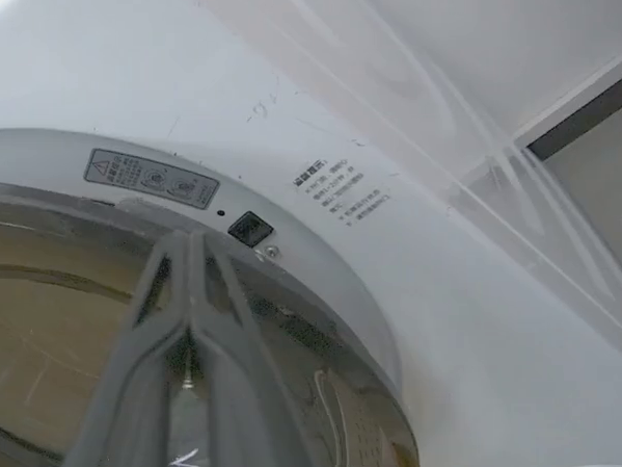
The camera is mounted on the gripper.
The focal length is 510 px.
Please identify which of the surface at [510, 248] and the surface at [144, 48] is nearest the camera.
the surface at [144, 48]
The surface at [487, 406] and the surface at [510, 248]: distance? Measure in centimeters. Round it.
15 centimeters
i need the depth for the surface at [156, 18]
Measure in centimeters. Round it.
23 centimeters
